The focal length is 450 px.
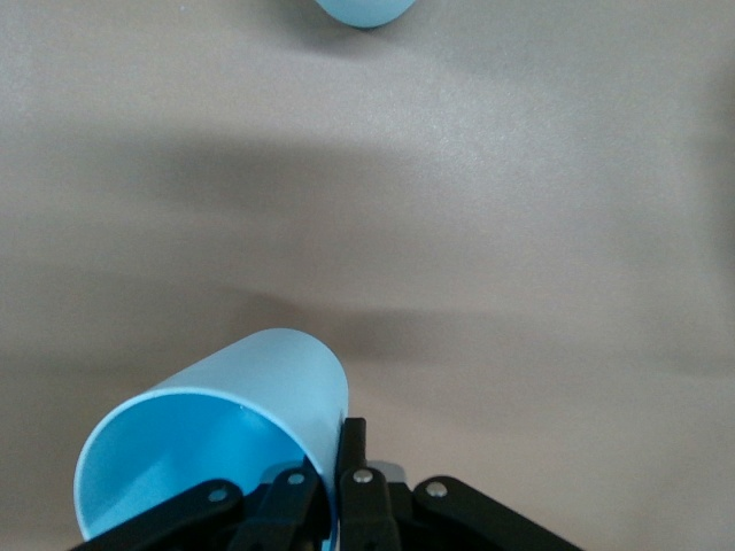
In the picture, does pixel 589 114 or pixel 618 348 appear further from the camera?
pixel 618 348

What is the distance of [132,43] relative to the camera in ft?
0.699

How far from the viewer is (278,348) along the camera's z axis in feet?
0.570

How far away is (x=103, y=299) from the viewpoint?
25.1 cm

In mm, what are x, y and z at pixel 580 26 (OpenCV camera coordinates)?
(101, -120, 211)

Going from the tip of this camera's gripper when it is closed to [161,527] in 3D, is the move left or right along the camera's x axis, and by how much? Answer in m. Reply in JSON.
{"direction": "left", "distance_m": 0.035}

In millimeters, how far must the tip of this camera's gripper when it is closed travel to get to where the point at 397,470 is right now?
140

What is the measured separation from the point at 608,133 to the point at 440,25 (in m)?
0.101

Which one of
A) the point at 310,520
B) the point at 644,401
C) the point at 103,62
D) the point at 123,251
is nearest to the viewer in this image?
the point at 310,520

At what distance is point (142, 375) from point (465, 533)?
0.232m

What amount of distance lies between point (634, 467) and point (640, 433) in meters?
0.026

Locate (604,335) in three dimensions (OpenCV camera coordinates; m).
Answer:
(0.137, 0.034, 0.258)

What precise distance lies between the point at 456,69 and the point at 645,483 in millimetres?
284

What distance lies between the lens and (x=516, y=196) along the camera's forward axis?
0.771 feet

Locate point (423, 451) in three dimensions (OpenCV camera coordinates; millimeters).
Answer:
(33, 111, 281)

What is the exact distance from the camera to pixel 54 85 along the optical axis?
218 millimetres

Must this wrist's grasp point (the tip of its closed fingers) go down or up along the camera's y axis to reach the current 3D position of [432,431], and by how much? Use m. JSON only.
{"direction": "down", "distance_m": 0.036}

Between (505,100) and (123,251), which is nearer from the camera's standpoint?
(505,100)

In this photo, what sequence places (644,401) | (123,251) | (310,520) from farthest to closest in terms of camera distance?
(644,401), (123,251), (310,520)

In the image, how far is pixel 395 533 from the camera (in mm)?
89

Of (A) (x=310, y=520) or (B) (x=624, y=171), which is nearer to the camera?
(A) (x=310, y=520)

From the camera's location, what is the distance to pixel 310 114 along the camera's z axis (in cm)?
22.3

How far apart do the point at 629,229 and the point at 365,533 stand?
222 mm

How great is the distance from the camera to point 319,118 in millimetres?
224

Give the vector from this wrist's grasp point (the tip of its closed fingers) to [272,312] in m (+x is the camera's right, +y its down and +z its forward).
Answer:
(-0.045, -0.039, 0.090)

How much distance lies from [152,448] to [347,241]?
13.3cm

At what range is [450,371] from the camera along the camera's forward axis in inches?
10.41
